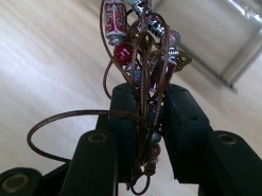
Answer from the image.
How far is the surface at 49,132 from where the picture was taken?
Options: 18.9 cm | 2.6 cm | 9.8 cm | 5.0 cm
18.9 cm
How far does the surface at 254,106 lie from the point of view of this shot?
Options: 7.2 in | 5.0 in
7.2 in
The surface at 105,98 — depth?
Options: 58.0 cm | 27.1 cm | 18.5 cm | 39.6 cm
18.5 cm
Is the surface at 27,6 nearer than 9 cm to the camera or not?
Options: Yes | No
No
